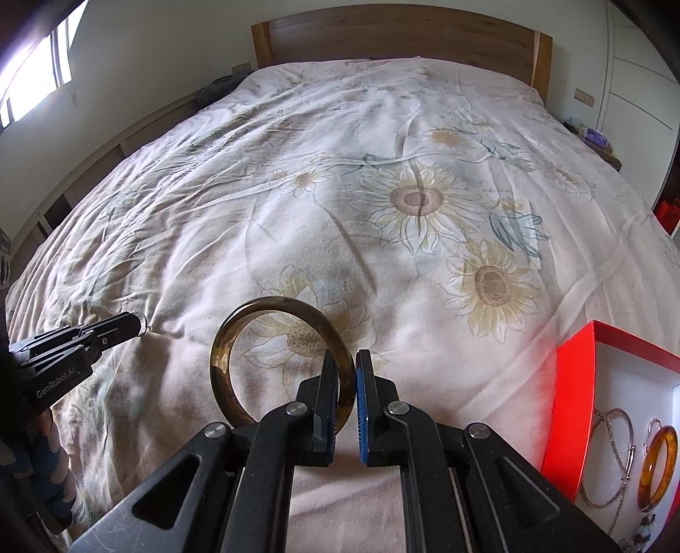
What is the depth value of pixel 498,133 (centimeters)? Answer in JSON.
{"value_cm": 36.9}
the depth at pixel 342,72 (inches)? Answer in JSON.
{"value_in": 33.6}
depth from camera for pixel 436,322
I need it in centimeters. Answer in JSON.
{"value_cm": 15.5}
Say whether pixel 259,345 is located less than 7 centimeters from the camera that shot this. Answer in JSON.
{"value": false}
